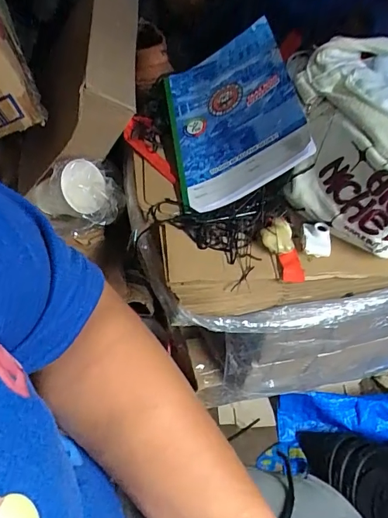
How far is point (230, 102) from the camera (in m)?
0.496
